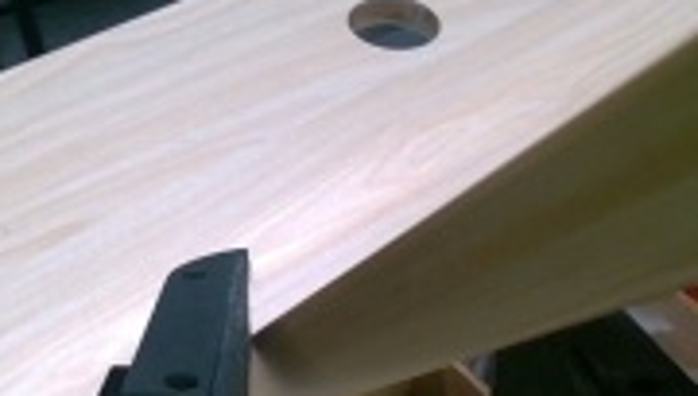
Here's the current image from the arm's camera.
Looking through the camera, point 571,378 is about 0.08 m away.
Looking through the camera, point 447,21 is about 0.47 m away.
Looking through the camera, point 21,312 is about 0.31 m away.
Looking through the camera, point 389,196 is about 0.37 m away.
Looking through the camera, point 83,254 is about 0.34 m away.
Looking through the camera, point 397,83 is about 0.43 m away.
